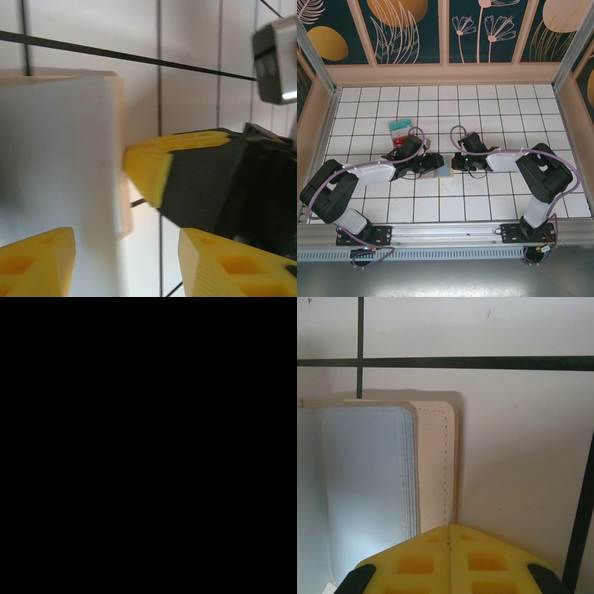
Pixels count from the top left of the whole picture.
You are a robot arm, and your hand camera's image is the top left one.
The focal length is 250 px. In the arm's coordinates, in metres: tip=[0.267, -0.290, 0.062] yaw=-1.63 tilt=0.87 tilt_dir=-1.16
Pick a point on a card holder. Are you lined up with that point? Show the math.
Card holder: at (50, 161)
Spot straight below the gripper: (63, 211)
Gap right in the picture ≈ -0.007 m
Gap up in the picture ≈ 0.027 m
Picture right, in the arm's axes = (cos(yaw), sin(yaw)) = (cos(-1.63), sin(-1.63)) = (-0.059, -0.998)
Picture up, in the arm's axes = (-sin(yaw), cos(yaw)) = (0.998, -0.059)
Move = gap right × picture right + gap up × picture up = -0.007 × (-0.059, -0.998) + 0.027 × (0.998, -0.059) = (0.027, 0.005) m
Target = tip + move = (0.267, -0.290) + (0.027, 0.005) = (0.294, -0.285) m
Distance to move = √(0.027² + 0.005²) = 0.027 m
Lined up (within 0.02 m)? 0.027 ≥ 0.02, so no
